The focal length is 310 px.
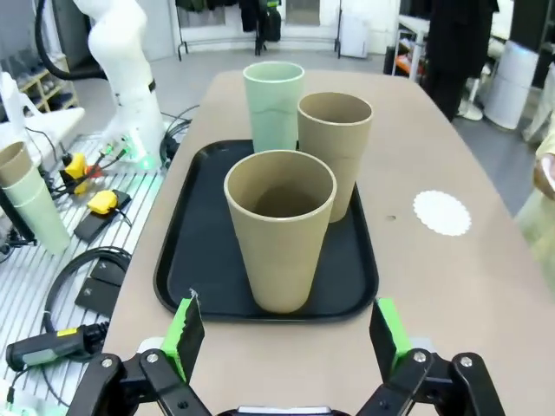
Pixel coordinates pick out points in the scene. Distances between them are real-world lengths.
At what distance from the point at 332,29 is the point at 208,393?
416.3cm

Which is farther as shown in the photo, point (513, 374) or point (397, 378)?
point (513, 374)

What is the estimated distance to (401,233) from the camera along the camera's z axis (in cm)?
41.3

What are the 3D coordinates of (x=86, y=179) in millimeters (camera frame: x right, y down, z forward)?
(-494, -93, 696)

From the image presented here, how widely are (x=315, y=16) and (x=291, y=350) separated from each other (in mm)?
4049

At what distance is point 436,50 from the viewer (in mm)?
1714

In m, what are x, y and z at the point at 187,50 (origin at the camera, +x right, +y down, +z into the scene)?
(-1.216, -2.202, 3.656)

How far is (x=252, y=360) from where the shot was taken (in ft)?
0.975

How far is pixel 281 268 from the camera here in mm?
257

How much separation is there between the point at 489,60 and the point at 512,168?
135.6 cm

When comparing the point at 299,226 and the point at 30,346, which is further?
the point at 30,346

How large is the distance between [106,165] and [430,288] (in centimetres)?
73.1

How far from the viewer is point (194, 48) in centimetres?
363.5

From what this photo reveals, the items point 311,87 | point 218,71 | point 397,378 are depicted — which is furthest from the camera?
point 218,71

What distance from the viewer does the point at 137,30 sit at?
56.2 cm

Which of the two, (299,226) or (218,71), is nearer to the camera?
(299,226)

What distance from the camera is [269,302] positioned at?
12.23 inches

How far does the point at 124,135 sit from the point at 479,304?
813 millimetres

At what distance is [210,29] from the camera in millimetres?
3454

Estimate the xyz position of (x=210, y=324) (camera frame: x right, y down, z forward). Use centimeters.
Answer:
(-7.6, 11.9, 32.5)

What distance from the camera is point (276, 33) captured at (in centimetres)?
336.9

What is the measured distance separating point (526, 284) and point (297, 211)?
35.0 cm

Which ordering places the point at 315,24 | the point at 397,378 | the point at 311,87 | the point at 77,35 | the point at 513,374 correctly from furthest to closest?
1. the point at 77,35
2. the point at 315,24
3. the point at 311,87
4. the point at 513,374
5. the point at 397,378
